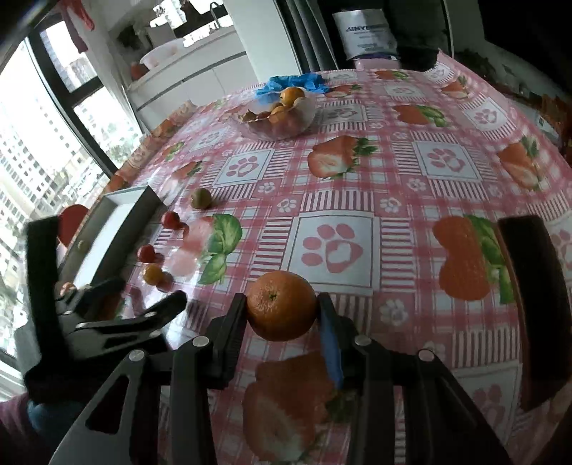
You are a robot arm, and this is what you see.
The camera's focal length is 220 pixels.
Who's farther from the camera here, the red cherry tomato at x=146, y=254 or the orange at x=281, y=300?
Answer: The red cherry tomato is farther.
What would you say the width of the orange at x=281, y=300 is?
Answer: Maybe 3.4 cm.
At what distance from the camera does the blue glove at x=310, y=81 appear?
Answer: The blue glove at x=310, y=81 sits about 39.6 cm away.
